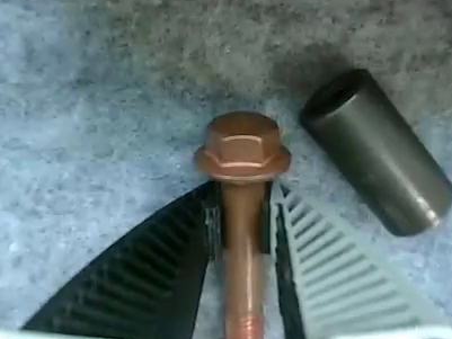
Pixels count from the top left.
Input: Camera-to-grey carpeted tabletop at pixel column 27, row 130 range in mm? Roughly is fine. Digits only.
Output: 109
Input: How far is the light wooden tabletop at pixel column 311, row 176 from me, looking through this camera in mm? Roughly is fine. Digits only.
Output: not in the image
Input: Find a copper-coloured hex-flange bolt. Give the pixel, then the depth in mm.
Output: column 241, row 154, 100 millimetres
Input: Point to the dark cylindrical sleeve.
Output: column 379, row 152
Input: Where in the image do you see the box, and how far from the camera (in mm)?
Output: can't see any box
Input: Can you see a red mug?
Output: no
